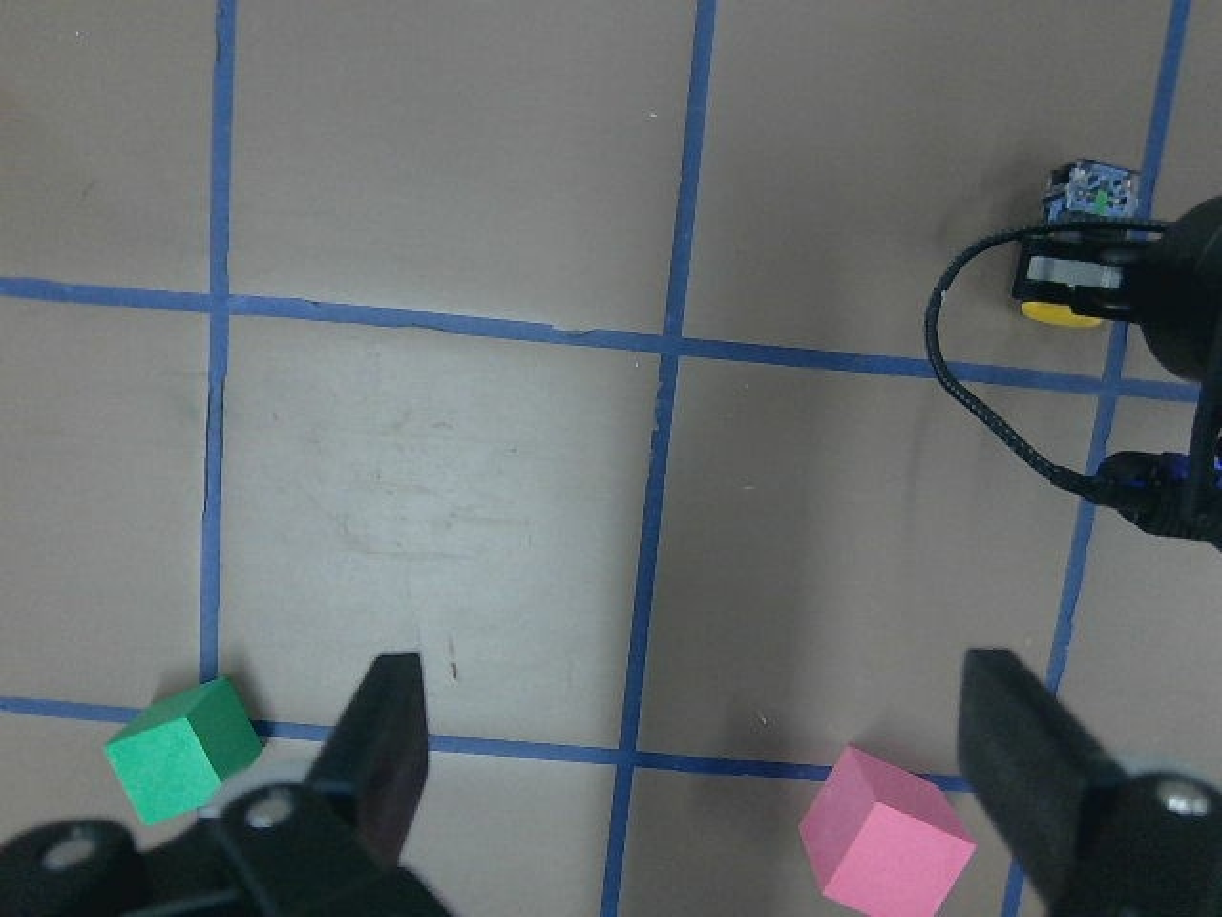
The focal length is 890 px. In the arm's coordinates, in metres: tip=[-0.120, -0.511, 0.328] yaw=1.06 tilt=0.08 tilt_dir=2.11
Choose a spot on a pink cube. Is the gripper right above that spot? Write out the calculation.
Pink cube: at (888, 845)
Spot straight below the gripper: (639, 443)
Offset right in the image ≈ 0.126 m
Offset up in the image ≈ -0.206 m
Image right, in the arm's axes = (cos(yaw), sin(yaw)) = (cos(1.06), sin(1.06)) = (0.489, 0.872)
Image up, in the arm's axes = (-sin(yaw), cos(yaw)) = (-0.872, 0.489)
Move = offset right · image right + offset up · image up = 0.126 · (0.489, 0.872) + (-0.206) · (-0.872, 0.489) = (0.241, 0.009) m
Goal = tip + move = (-0.120, -0.511) + (0.241, 0.009) = (0.121, -0.502) m
Length of the move = √(0.241² + 0.009²) = 0.241 m
Lined up (within 0.02 m)? 0.241 ≥ 0.02, so no
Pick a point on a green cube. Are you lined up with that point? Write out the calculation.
Green cube: at (176, 753)
Spot straight below the gripper: (639, 443)
Offset right in the image ≈ -0.238 m
Offset up in the image ≈ -0.148 m
Image right, in the arm's axes = (cos(yaw), sin(yaw)) = (cos(1.06), sin(1.06)) = (0.489, 0.872)
Image up, in the arm's axes = (-sin(yaw), cos(yaw)) = (-0.872, 0.489)
Move = offset right · image right + offset up · image up = -0.238 · (0.489, 0.872) + (-0.148) · (-0.872, 0.489) = (0.013, -0.280) m
Goal = tip + move = (-0.120, -0.511) + (0.013, -0.280) = (-0.107, -0.791) m
Length of the move = √(0.013² + (-0.280)²) = 0.280 m
Lined up (within 0.02 m)? 0.280 ≥ 0.02, so no
